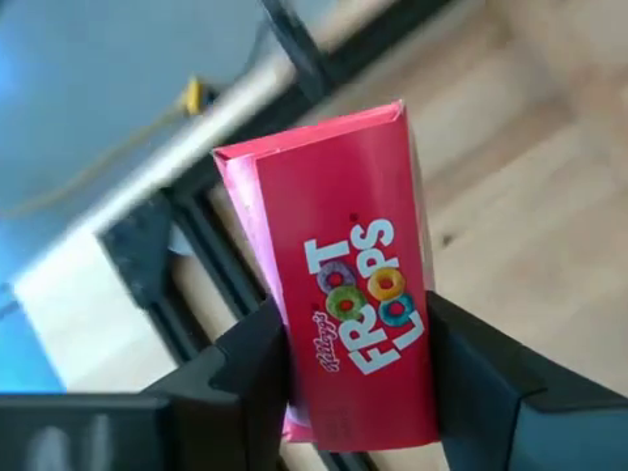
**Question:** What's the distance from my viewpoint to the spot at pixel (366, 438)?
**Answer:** Roughly 8.6 centimeters.

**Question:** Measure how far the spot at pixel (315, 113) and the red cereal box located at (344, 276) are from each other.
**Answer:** Roughly 20.5 centimeters.

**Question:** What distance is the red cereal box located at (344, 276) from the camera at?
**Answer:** Roughly 7.9 centimeters.

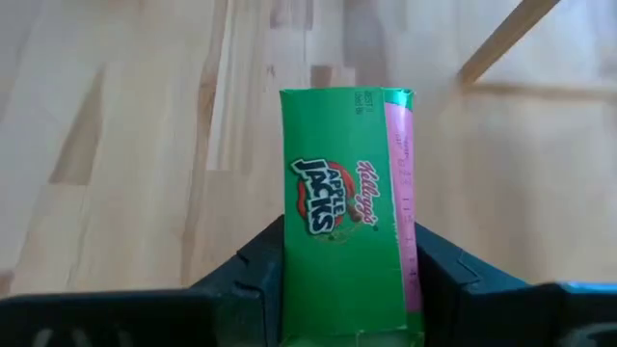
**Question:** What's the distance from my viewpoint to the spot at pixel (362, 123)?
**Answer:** Roughly 8.4 centimeters.

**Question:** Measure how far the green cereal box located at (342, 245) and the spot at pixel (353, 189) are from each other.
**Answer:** Roughly 1.4 centimeters.

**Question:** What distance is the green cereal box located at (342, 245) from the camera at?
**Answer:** Roughly 7.6 centimeters.

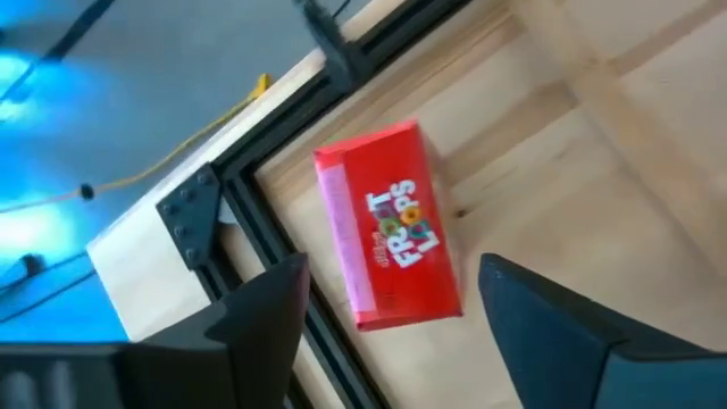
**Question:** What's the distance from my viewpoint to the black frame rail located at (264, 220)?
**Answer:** Roughly 27.0 centimeters.

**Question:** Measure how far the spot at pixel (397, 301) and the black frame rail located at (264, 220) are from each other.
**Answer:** Roughly 16.5 centimeters.

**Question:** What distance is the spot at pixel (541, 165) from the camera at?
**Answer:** Roughly 22.9 centimeters.

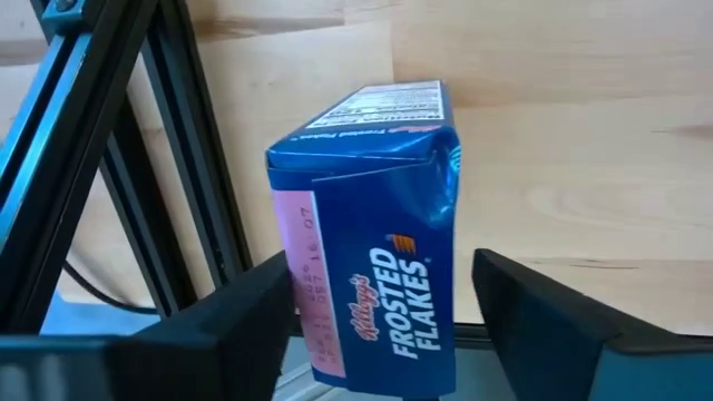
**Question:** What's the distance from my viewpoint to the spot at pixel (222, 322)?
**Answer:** Roughly 6.1 centimeters.

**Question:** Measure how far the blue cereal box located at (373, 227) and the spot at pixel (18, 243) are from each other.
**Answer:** Roughly 10.7 centimeters.

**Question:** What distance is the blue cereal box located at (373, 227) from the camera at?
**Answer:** Roughly 7.7 centimeters.

